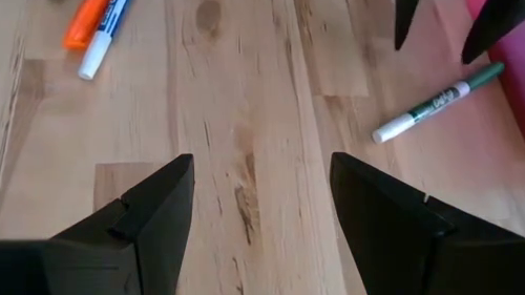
To line the gripper up with the white cap seen at <393, 129>, it needs to move 9.2 cm to the right.
The white cap seen at <393, 129> appears at a camera distance of 22.1 cm.
